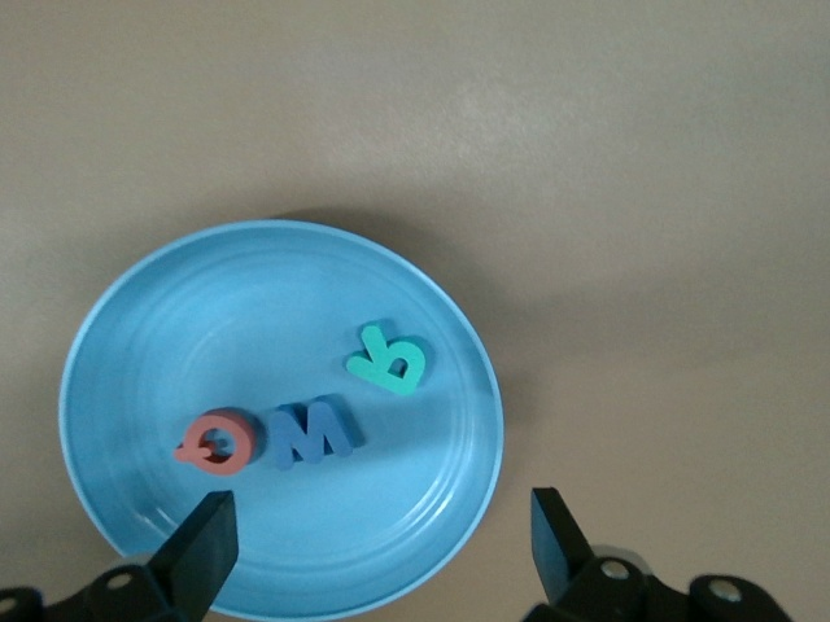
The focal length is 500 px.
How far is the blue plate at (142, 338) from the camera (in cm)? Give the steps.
Physical size ≈ 19.5 cm
Opposite edges: (95, 305), (472, 533)
Apparent size = √((472 - 95)² + (533 - 305)²) = 441 px
Distance from the camera = focal length · physical size / apparent size = 500 · 19.5 / 441 = 22.1 cm
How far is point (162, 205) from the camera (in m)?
0.226
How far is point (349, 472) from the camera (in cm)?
25.4
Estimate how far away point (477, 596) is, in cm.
27.8
